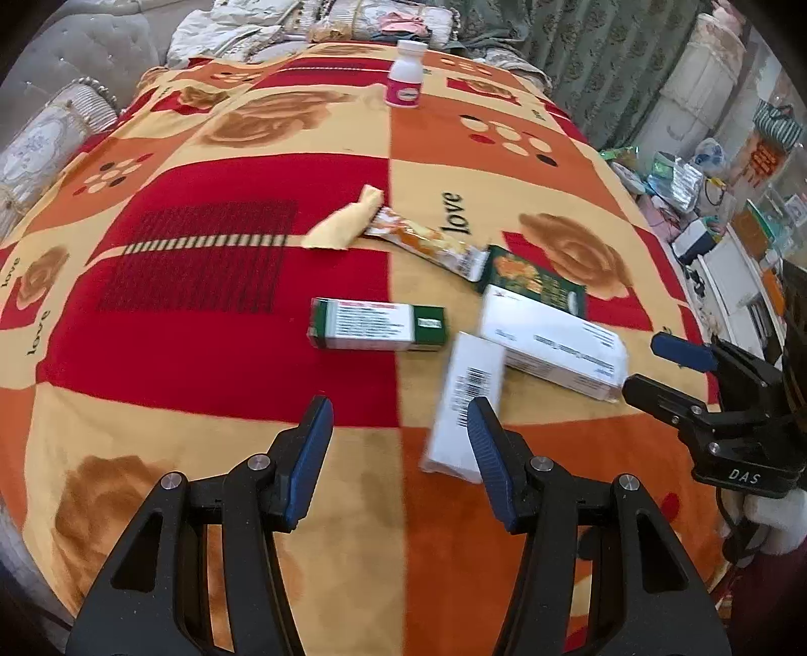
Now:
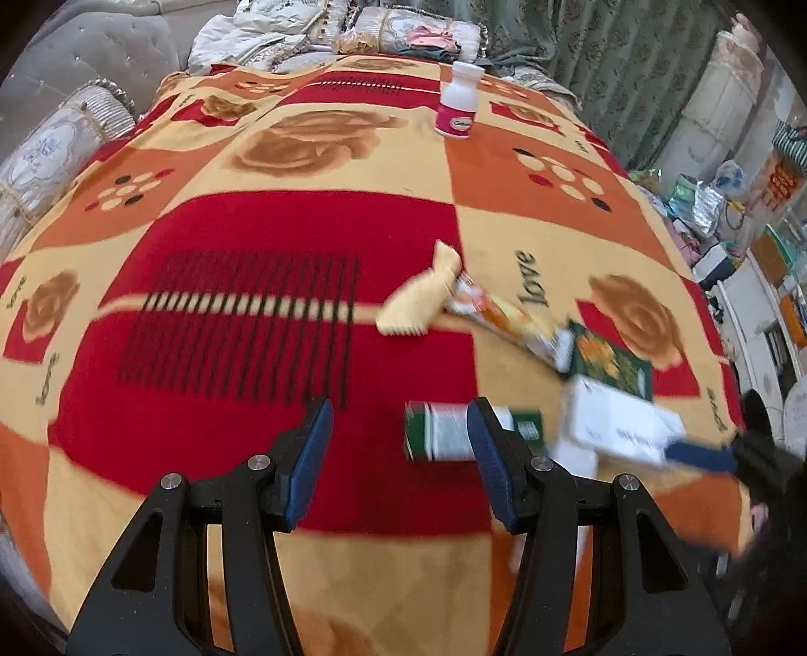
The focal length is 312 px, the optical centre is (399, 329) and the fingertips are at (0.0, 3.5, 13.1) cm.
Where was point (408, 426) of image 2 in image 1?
[313, 313]
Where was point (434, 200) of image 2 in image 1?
[370, 156]
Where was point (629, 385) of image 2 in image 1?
[555, 301]
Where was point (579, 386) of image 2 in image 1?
[490, 293]
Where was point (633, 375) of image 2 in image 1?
[561, 294]
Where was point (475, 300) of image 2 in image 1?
[392, 225]
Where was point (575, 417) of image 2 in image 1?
[484, 318]
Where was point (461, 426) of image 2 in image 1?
[361, 316]
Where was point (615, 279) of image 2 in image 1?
[549, 218]
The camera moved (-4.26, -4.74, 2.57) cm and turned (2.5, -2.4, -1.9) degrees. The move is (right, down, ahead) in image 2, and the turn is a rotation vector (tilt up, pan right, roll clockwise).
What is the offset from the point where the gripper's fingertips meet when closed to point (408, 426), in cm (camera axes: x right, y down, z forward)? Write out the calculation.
Same point in image 1: (313, 313)
Lens distortion: small
With the camera's turn undone = (313, 313) rotated by (-2.5, 2.4, 1.9) degrees = (327, 324)
Parallax in y = 324 - 426 = -102 px
Pixels from centre = 324 - 329 = -5 px
Depth = (focal length * move down - pixels from centre * move ahead) / parallax = (312 * (-4.74) - (-5) * 2.57) / (-102) = (-1478.88 - (-12.85)) / (-102) = -1466.03 / (-102) = 14.4 cm
Right of the camera = (x - centre x) * depth / focal length = (408 - 399) * 14.4 / 312 = 0.4 cm
Down from the camera = (y - centre y) * depth / focal length = (426 - 329) * 14.4 / 312 = 4.5 cm
From the fingertips = (right, down, depth) - fingertips = (0.4, 4.5, 14.4) - (0.0, 3.5, 13.1) = (0.4, 1.0, 1.3) cm
Would closing now pinch that exact spot? maybe
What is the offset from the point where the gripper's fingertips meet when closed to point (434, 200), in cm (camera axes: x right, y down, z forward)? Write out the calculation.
Same point in image 1: (370, 156)
Lens distortion: too large to triangulate
Estimated depth: about 25.9 cm
Right of the camera: about 3.0 cm
Down from the camera: about -11.5 cm
From the fingertips = (right, down, depth) - fingertips = (3.0, -11.5, 25.9) - (0.0, 3.5, 13.1) = (3.0, -15.0, 12.8) cm
Would closing now pinch that exact spot? no
